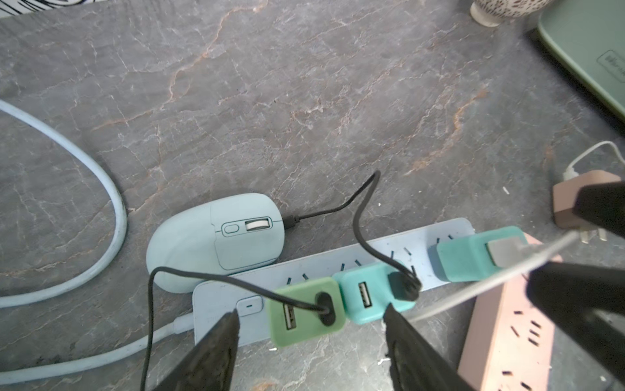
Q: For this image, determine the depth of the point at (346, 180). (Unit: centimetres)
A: 22.4
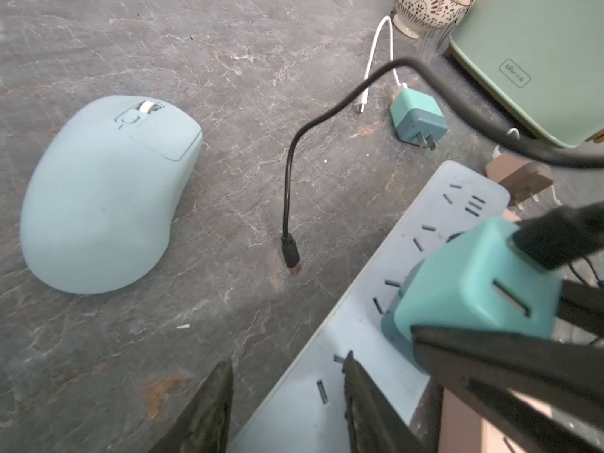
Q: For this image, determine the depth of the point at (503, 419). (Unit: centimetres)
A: 7.1
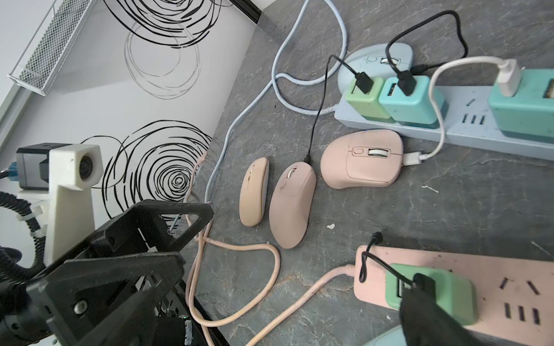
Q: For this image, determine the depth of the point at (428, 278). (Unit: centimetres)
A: 15.6
